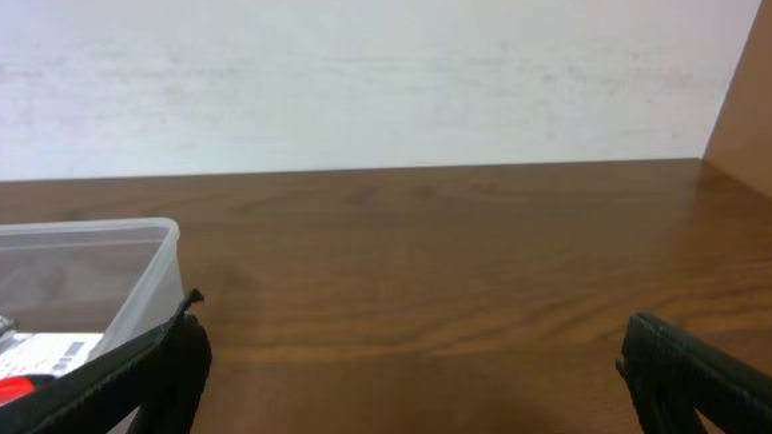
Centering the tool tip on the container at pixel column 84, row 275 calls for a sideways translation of 0.244 meters left.
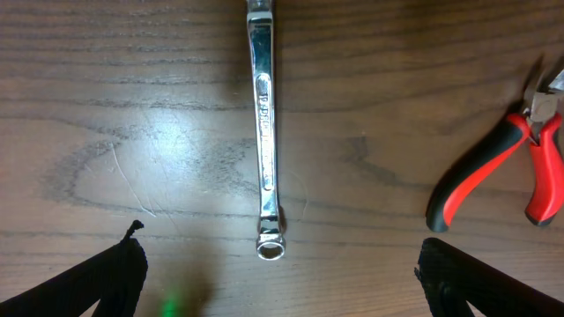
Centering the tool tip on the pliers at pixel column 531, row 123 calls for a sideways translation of 0.132 meters right.
